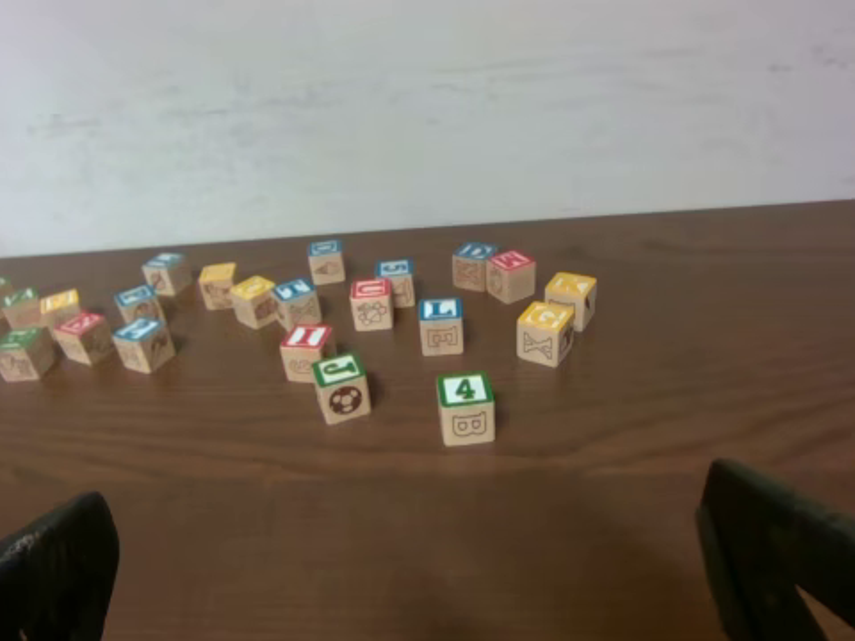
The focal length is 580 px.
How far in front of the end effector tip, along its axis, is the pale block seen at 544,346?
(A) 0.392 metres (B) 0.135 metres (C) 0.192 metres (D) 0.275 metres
(D) 0.275 metres

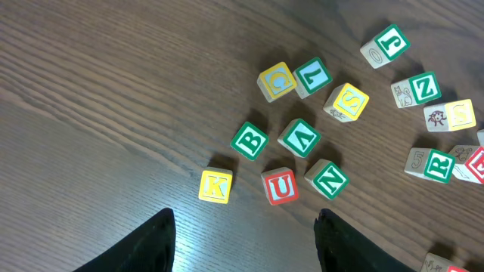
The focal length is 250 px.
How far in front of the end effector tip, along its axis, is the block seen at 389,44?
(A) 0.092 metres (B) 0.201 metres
(B) 0.201 metres

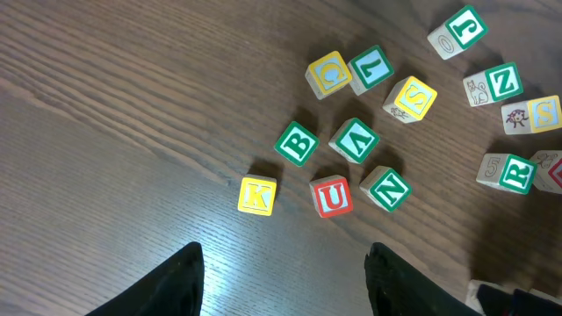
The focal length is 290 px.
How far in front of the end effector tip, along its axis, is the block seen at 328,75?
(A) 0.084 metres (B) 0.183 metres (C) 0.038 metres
(B) 0.183 metres

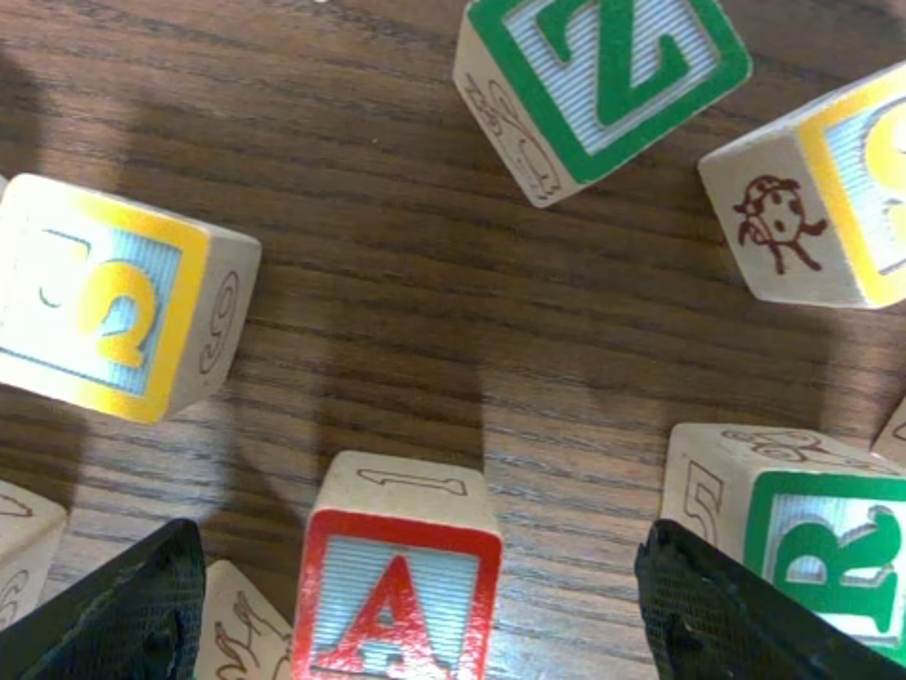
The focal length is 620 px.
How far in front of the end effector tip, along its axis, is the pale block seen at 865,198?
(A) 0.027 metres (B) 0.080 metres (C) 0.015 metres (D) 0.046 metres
(C) 0.015 metres

